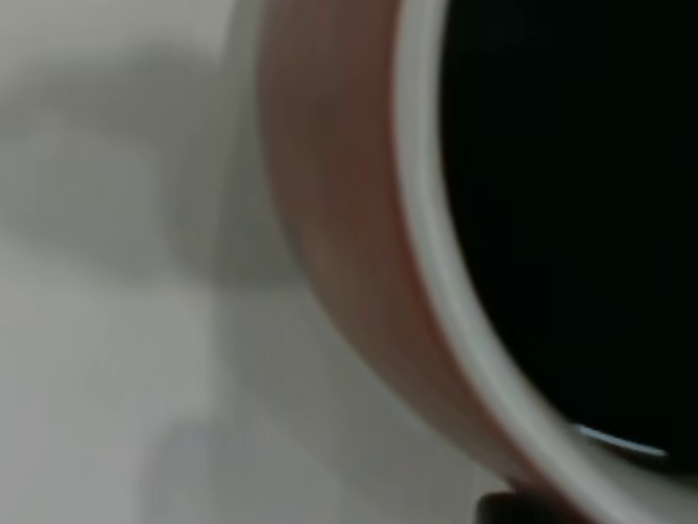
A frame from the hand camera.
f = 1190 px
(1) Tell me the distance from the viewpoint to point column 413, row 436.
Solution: 192 mm
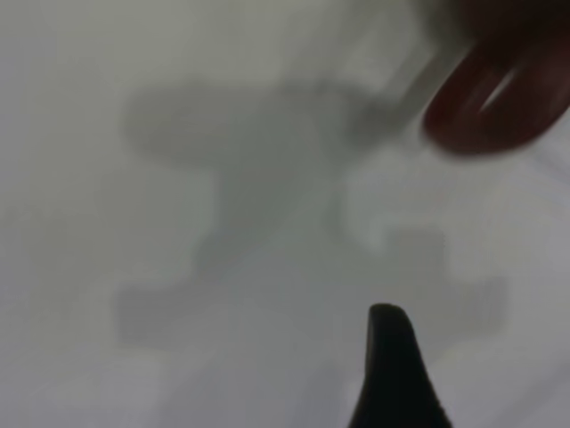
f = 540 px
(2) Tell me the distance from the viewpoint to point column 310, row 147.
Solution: 225 mm
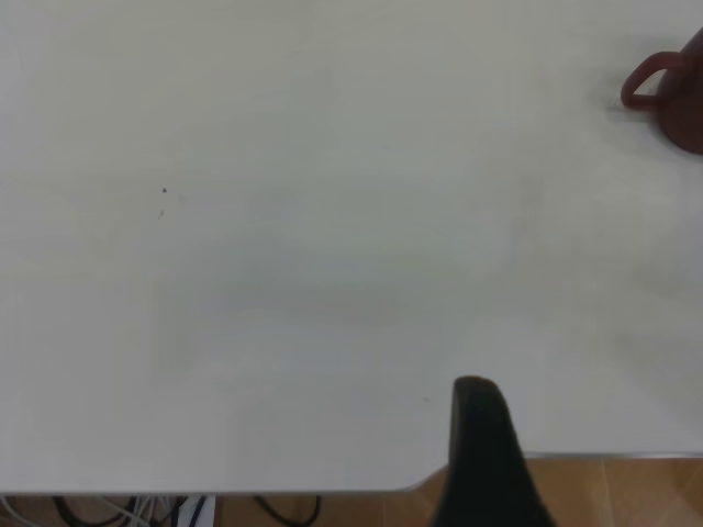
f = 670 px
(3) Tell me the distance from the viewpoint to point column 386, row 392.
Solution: 483 mm
